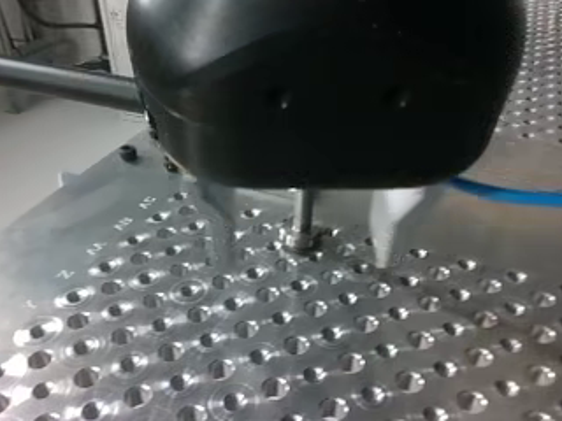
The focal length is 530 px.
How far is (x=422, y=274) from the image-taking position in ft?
0.737

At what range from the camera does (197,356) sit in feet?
0.612

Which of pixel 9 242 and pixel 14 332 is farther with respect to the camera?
pixel 9 242

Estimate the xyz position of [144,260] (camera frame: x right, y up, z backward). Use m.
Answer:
(-0.060, -0.022, -0.233)

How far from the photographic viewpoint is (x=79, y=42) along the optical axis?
2149 millimetres

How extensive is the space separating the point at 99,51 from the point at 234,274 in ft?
7.036

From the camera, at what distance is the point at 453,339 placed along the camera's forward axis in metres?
0.195

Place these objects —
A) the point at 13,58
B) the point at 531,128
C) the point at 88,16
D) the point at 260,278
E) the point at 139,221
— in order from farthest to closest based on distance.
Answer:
the point at 88,16 > the point at 13,58 > the point at 531,128 > the point at 139,221 > the point at 260,278

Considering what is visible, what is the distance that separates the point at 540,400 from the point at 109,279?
0.540 ft

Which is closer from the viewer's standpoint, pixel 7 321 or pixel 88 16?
pixel 7 321

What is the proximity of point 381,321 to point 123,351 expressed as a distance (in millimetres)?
95

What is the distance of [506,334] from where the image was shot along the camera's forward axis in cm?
19.8

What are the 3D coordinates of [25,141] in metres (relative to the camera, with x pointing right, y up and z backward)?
(-0.891, 0.242, -1.850)

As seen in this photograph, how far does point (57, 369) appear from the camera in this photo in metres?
0.181

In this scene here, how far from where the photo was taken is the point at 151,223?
0.254 metres

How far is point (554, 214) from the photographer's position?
10.27 inches

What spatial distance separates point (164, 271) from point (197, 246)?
0.022 meters
